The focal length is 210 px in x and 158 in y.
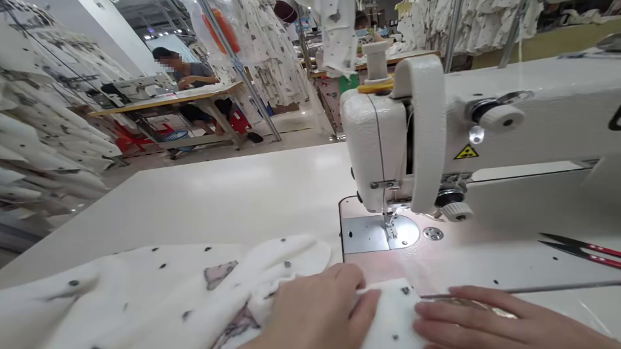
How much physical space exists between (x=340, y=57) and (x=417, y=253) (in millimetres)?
933

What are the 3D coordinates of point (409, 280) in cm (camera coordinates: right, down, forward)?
(10.0, 14.2, 20.1)

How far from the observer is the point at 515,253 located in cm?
19.4

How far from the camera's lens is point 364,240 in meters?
0.259

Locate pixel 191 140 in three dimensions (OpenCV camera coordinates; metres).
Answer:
(-1.092, -0.415, 2.106)

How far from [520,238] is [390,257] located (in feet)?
0.484

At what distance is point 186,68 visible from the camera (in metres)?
2.080

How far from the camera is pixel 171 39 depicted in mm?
2993

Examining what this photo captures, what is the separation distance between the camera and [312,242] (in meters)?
0.264

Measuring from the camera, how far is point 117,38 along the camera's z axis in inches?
154.25

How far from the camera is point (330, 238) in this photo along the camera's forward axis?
0.896 feet

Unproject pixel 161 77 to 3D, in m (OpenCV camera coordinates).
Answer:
(-1.207, -1.056, 1.875)

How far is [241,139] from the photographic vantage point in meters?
2.375

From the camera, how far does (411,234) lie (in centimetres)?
24.8
